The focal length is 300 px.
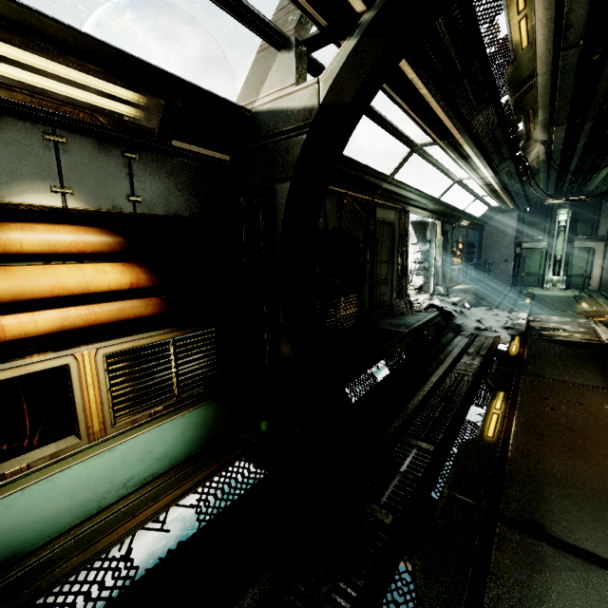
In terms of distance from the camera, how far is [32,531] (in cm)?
189

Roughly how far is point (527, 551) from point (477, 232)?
17993 millimetres

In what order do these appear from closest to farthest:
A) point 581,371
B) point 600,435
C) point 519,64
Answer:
point 600,435, point 519,64, point 581,371

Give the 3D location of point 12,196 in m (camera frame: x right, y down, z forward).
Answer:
(-2.06, -0.76, 2.15)

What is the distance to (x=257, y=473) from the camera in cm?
274

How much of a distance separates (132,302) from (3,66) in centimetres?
183

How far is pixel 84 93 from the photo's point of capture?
2.21 metres

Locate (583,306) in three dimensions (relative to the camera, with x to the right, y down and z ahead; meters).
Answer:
(10.09, 0.09, 10.96)

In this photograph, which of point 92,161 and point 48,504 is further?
point 92,161

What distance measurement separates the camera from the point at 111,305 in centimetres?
283

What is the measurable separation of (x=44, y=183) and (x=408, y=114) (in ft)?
14.5

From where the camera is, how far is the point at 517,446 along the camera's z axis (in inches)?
131

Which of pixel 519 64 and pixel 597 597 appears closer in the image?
pixel 597 597

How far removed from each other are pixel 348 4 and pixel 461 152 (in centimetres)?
472

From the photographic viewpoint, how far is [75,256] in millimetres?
2592

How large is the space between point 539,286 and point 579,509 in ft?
57.2

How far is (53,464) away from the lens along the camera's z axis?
2.48m

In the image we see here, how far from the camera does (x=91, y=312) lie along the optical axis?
8.80 feet

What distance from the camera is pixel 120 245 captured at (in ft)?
9.17

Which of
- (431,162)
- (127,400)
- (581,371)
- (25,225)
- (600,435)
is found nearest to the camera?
(25,225)

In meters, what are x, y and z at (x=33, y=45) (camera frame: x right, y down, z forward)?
(-1.66, -1.59, 1.87)

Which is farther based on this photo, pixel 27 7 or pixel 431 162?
pixel 431 162

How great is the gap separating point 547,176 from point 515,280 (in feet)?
21.2
